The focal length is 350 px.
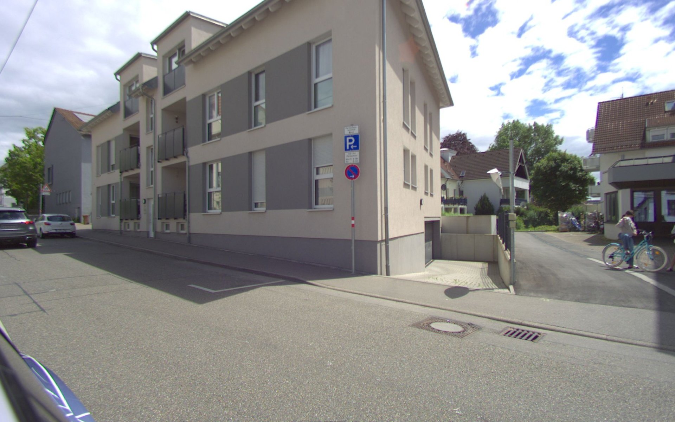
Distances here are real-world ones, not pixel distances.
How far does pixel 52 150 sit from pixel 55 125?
346 centimetres

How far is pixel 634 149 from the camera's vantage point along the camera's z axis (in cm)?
2979

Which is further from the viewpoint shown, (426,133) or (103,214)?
(103,214)

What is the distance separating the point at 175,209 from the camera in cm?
1640

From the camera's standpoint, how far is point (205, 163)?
15115 millimetres

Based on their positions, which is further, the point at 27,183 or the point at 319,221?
the point at 27,183

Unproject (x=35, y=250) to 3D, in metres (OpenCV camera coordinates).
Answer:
(-12.58, 1.66, 14.87)

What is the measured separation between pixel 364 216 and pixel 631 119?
36.5 m

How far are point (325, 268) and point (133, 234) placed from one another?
15657mm

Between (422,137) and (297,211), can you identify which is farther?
(422,137)

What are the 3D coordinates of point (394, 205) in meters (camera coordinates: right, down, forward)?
(1.85, -0.14, 10.43)

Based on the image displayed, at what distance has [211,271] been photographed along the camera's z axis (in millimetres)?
10201

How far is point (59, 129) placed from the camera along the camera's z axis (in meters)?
43.1

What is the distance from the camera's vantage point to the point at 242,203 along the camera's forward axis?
13.1 metres

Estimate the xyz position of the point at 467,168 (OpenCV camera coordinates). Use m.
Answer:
(20.98, -6.26, 54.41)

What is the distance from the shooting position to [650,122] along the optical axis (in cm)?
3025

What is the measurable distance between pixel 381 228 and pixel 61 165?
155 feet

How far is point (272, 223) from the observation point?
464 inches

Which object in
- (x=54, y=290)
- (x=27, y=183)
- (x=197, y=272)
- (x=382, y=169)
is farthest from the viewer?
(x=27, y=183)

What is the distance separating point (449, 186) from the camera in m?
51.2

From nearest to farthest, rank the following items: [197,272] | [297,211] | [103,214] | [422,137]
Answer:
[197,272] → [297,211] → [422,137] → [103,214]

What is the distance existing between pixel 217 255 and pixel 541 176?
4136cm

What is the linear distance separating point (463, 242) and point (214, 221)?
13.4 m
